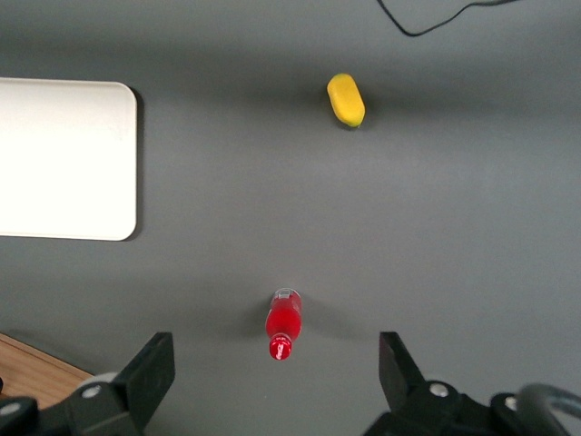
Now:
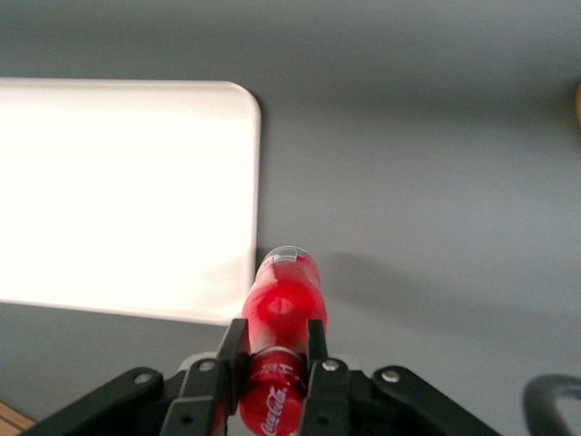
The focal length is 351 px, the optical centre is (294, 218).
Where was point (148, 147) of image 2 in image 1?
[64, 127]
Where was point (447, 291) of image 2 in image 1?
[261, 214]
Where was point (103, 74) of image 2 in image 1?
[29, 77]
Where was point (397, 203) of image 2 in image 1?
[227, 160]
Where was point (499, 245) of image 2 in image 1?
[290, 184]
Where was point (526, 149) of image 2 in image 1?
[301, 124]
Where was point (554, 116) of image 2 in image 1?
[315, 104]
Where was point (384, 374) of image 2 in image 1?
on the gripper
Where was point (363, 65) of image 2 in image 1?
[201, 74]
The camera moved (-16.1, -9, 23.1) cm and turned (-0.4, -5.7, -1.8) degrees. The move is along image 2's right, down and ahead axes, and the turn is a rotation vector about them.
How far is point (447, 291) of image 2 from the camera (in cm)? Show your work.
In image 1: (261, 214)
Lens distortion: small
Without the rotation = (261, 214) rotated by (0.4, 5.7, 1.8) degrees = (296, 211)
Shift in x = 296 − 447 = -151 px
Pixels from centre = 296 − 294 = 2 px
Depth = (focal length × move right − pixels from centre × move ahead) ÷ shift = (351 × (-16.1) − 2 × 23.1) ÷ (-151) = (-5651.1 − 46.2) ÷ (-151) = -5697.3 ÷ (-151) = 37.7 cm
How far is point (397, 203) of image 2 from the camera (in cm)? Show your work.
In image 1: (227, 160)
Lens distortion: small
Without the rotation = (227, 160) rotated by (0.4, 5.7, 1.8) degrees = (264, 157)
Shift in x = 264 − 397 = -133 px
Pixels from centre = 264 − 294 = -30 px
Depth = (focal length × move right − pixels from centre × move ahead) ÷ shift = (351 × (-16.1) − (-30) × 23.1) ÷ (-133) = (-5651.1 − (-693)) ÷ (-133) = -4958.1 ÷ (-133) = 37.3 cm
